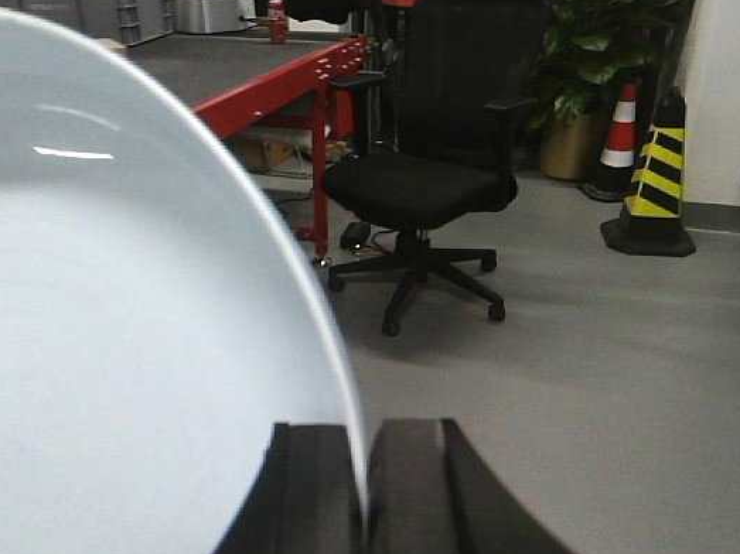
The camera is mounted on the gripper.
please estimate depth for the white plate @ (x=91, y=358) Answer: 0.155 metres
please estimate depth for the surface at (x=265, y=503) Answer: 0.092 metres
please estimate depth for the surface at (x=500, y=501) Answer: 0.091 metres
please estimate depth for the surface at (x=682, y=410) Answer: 1.881 metres
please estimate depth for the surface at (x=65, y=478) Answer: 0.155 metres
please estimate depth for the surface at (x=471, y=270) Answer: 2.617 metres
